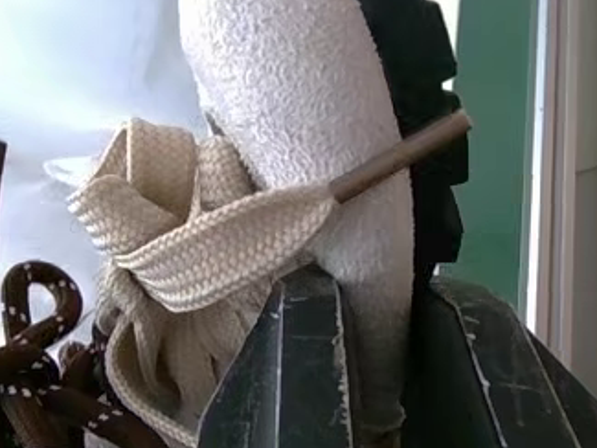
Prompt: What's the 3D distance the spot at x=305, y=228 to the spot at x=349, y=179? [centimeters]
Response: 0.8

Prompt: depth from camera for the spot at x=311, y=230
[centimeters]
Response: 8.3

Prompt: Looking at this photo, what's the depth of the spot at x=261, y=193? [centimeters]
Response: 8.5

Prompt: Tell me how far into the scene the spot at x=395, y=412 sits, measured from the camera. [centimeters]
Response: 9.0

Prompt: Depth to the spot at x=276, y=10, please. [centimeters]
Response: 8.2

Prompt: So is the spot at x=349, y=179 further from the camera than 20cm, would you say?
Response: No.

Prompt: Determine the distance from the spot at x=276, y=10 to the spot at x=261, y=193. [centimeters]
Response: 2.1

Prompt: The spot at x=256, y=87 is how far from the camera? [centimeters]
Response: 8.4

